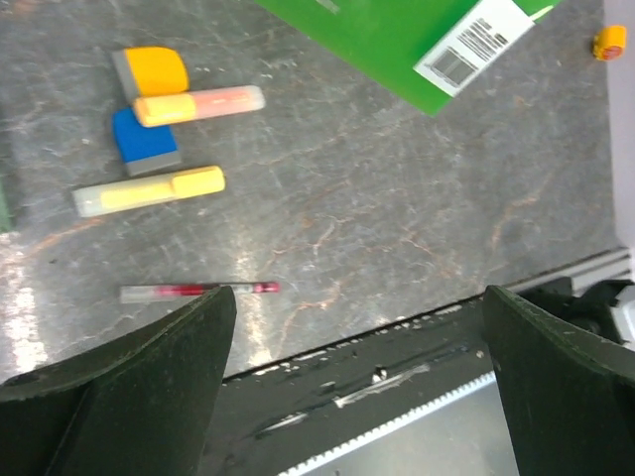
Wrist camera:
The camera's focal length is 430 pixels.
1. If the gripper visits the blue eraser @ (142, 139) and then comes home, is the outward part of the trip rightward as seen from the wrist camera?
No.
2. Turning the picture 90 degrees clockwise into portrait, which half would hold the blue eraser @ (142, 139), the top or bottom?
Top.
